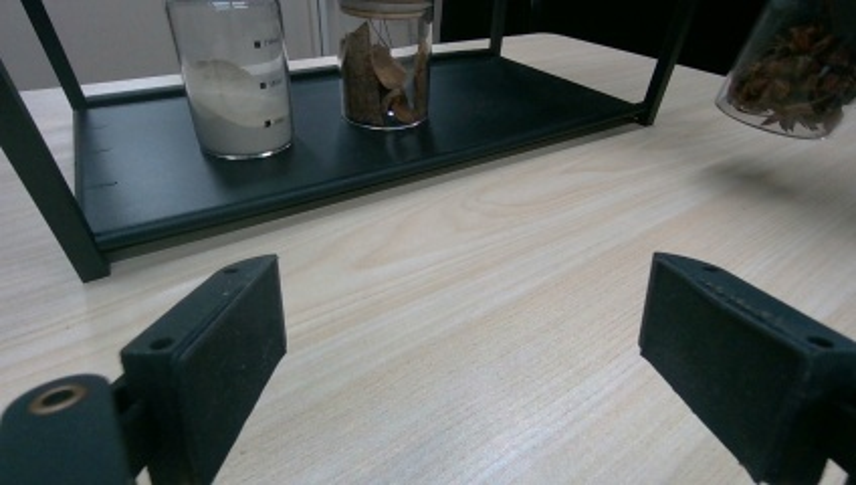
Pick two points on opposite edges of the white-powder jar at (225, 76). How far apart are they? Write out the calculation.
Actual size: about 5.4 cm
Edges: (185, 82), (287, 69)
Size in pixels = sqrt((287 - 185)^2 + (82 - 69)^2) = 103 px
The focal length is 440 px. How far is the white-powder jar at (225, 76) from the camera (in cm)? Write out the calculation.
Distance = focal length * actual size / size in pixels = 440 * 5.4 / 103 = 23.1 cm
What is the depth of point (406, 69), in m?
0.29
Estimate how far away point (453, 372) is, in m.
0.15
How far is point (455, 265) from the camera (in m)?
0.20
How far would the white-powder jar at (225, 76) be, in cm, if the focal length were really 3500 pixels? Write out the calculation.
Distance = focal length * actual size / size in pixels = 3500 * 5.4 / 103 = 183.5 cm
